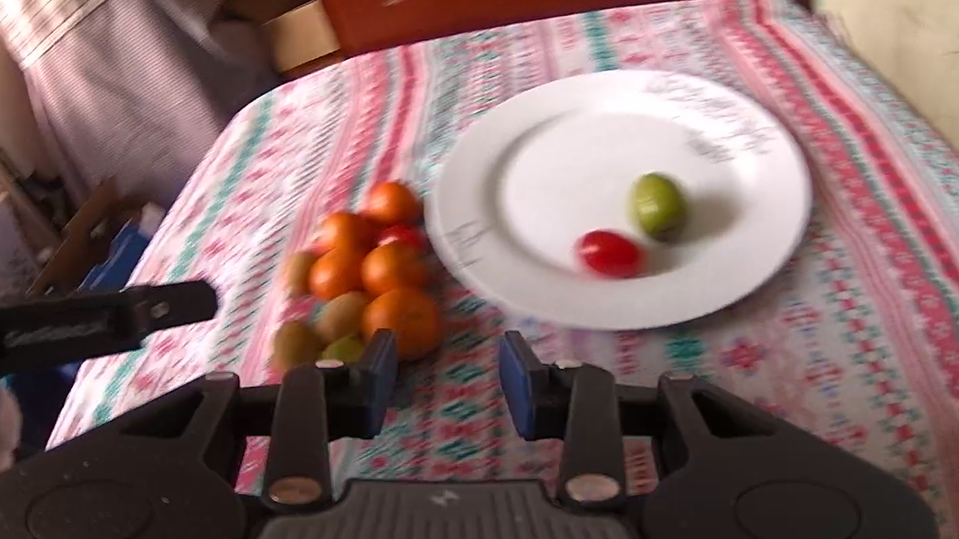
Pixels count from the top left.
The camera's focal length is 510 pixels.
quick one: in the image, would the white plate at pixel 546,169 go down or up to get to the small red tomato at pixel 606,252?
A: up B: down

B: down

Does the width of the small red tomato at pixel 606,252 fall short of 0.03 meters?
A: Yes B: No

A: Yes

